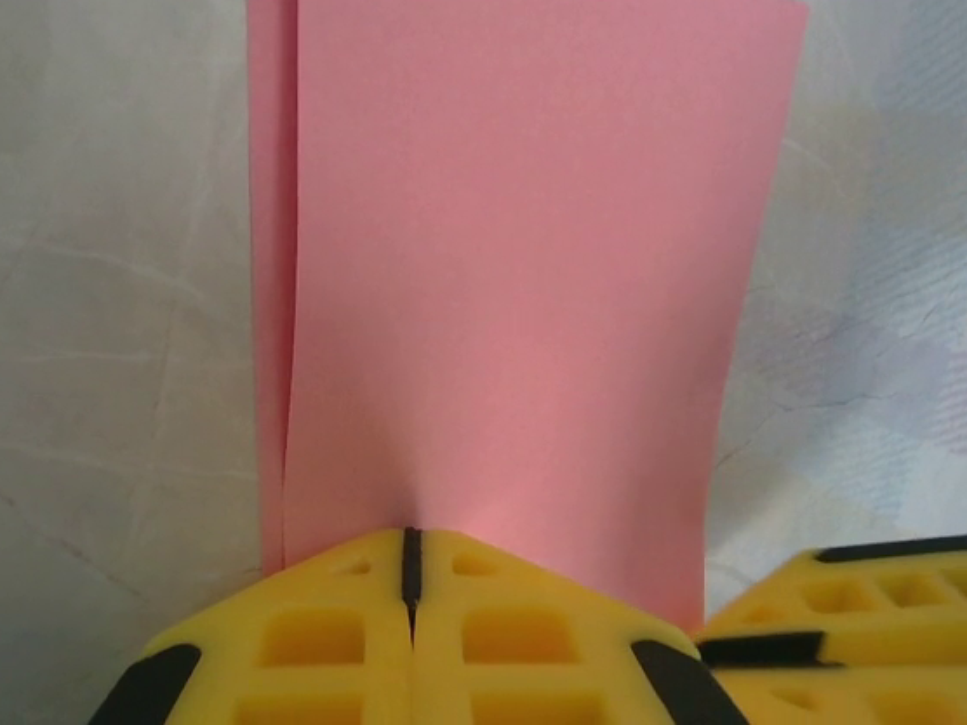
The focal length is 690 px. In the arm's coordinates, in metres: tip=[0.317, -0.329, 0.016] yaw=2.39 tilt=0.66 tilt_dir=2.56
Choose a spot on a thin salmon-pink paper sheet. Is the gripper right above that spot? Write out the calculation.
Thin salmon-pink paper sheet: pixel (538, 129)
Going straight down, the gripper lands at: (401, 559)
Error right in the image ≈ 0.020 m
Error up in the image ≈ 0.057 m
Image right, in the arm's axes = (cos(yaw), sin(yaw)) = (cos(2.39), sin(2.39)) = (-0.731, 0.683)
Image up, in the arm's axes = (-sin(yaw), cos(yaw)) = (-0.683, -0.731)
Move = error right × image right + error up × image up = 0.020 × (-0.731, 0.683) + 0.057 × (-0.683, -0.731) = (-0.054, -0.028) m
Target = tip + move = (0.317, -0.329) + (-0.054, -0.028) = (0.263, -0.357) m
Length of the move = √((-0.054)² + (-0.028)²) = 0.061 m
Lined up (within 0.02 m)? 0.061 ≥ 0.02, so no
